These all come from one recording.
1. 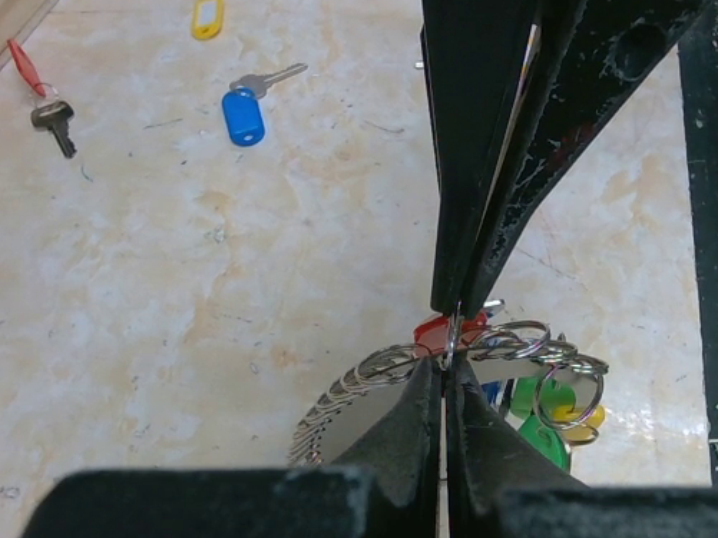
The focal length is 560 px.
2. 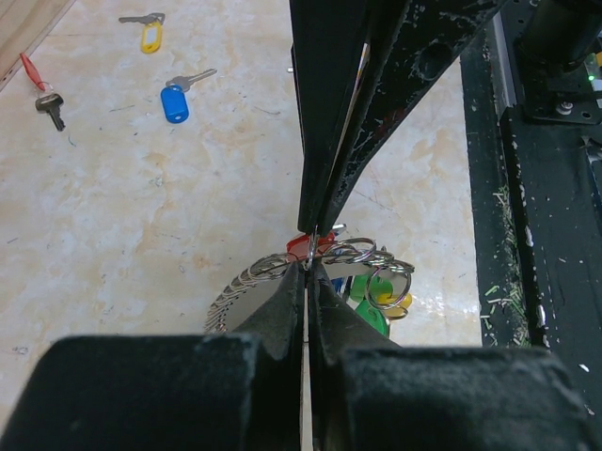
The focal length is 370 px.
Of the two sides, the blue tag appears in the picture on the left.
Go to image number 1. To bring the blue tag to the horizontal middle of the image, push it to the right.
